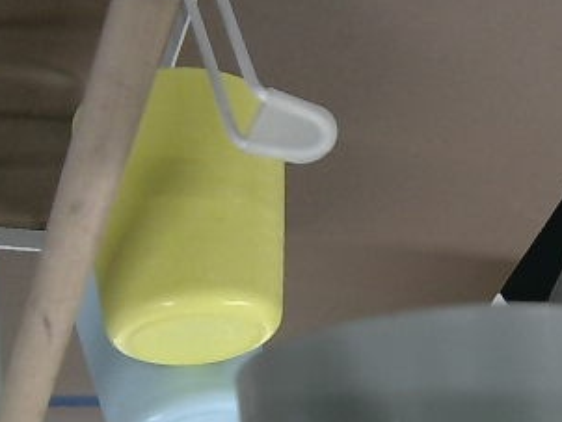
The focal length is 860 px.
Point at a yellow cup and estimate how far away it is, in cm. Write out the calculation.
Position in the image: (192, 251)
Opposite edges: (190, 69), (190, 363)
Span in the image = 363 − 69 = 294 px
Real span ≈ 9.9 cm
Distance = focal length × real span ÷ span in the image = 860 × 9.9 ÷ 294 = 29.0 cm
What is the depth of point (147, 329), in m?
0.27
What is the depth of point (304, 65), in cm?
41.2
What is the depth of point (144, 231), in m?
0.27
